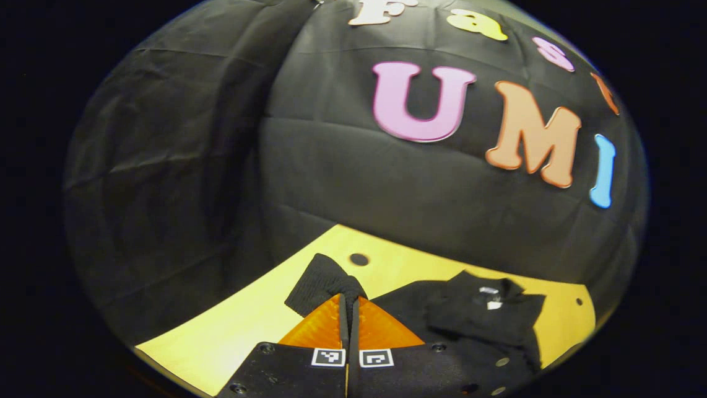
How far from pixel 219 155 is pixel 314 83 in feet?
1.538

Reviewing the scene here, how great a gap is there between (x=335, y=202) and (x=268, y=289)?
448 millimetres

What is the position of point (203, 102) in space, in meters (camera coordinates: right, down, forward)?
(-0.450, -0.335, 0.392)

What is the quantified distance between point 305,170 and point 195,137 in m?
0.428

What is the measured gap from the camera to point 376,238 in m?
0.581

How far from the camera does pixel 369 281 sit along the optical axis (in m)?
0.387

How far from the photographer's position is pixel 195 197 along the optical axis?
454 mm

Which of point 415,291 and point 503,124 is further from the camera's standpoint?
point 503,124

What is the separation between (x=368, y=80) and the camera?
56.7cm

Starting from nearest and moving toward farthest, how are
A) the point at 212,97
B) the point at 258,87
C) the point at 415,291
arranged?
1. the point at 415,291
2. the point at 212,97
3. the point at 258,87

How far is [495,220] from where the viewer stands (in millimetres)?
498

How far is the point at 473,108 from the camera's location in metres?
0.450

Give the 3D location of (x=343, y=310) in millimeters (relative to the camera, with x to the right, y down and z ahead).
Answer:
(-7, 81, 107)

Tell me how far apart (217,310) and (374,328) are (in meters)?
0.310

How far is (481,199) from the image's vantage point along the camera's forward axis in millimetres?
507

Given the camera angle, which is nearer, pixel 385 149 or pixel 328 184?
pixel 385 149

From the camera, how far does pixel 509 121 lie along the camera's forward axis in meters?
0.402

